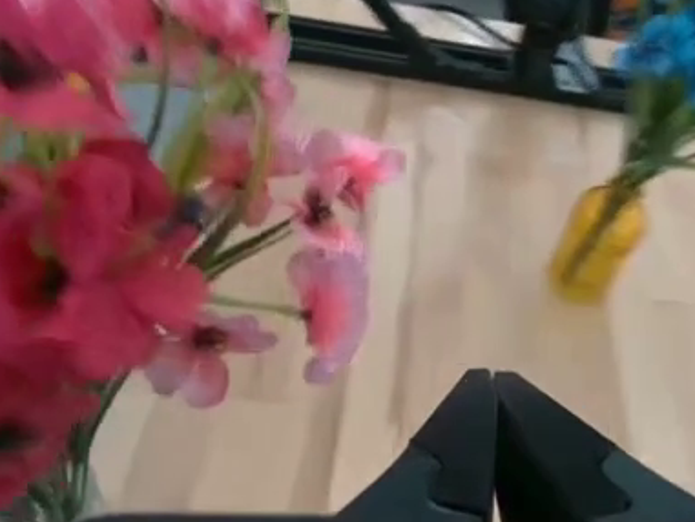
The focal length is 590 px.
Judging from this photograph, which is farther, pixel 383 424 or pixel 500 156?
pixel 500 156

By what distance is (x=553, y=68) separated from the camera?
0.739 metres

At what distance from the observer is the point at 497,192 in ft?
2.086

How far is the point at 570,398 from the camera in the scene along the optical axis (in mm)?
473

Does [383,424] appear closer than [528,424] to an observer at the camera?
No

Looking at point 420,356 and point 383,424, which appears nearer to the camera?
point 383,424

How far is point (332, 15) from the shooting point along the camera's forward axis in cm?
82.0

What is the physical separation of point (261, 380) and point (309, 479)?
90mm

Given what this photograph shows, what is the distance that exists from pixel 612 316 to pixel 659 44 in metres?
0.278

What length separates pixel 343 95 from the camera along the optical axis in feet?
2.408

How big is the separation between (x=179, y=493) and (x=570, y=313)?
1.190 ft

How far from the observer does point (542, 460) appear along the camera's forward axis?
0.067m

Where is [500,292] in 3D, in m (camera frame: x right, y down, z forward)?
(0.147, 0.030, 0.545)

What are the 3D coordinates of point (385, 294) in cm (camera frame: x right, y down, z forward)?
(3.7, 3.1, 53.8)

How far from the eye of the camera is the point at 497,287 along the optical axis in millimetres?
549

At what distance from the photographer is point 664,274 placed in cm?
56.9

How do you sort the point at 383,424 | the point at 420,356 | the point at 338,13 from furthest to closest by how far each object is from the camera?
the point at 338,13 > the point at 420,356 > the point at 383,424

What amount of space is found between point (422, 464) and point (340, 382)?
0.420 m

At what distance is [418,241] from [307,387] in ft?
0.629

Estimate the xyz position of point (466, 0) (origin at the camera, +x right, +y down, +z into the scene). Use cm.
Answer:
(55.1, -119.1, 268.5)

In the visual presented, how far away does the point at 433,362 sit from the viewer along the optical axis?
0.493 meters

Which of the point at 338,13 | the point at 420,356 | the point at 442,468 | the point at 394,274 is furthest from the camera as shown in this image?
the point at 338,13

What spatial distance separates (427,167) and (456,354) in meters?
0.244
